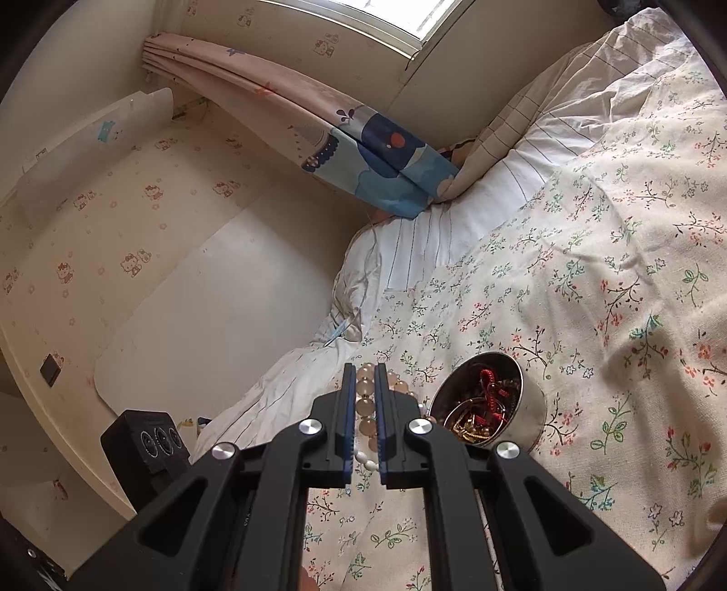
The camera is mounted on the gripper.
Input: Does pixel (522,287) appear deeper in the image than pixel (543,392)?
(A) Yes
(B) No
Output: A
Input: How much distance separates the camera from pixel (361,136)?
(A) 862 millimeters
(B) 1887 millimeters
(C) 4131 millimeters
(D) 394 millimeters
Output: A
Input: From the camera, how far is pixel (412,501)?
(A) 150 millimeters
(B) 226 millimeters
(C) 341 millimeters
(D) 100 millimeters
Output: B
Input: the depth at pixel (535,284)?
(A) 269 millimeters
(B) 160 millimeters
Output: A
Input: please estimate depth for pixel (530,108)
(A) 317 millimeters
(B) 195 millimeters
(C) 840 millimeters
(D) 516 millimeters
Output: D
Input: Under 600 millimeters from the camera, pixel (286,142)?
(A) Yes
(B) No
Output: B
